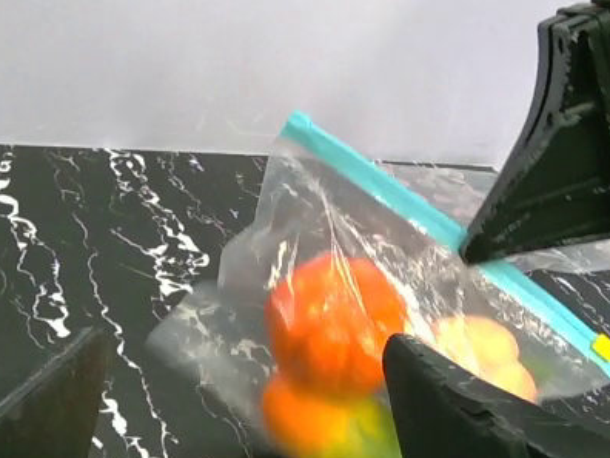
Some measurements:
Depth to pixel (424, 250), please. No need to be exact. Approx. 12in
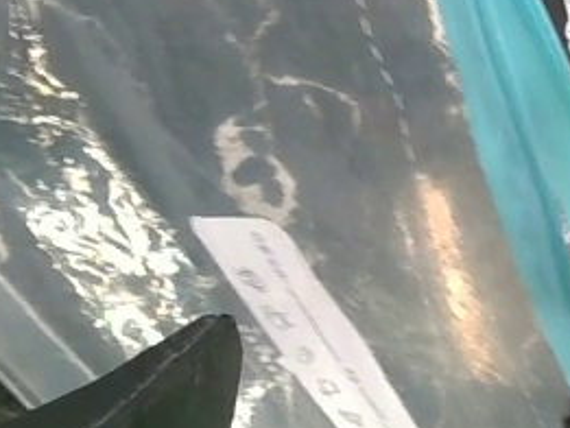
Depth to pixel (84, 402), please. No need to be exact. Approx. 4in
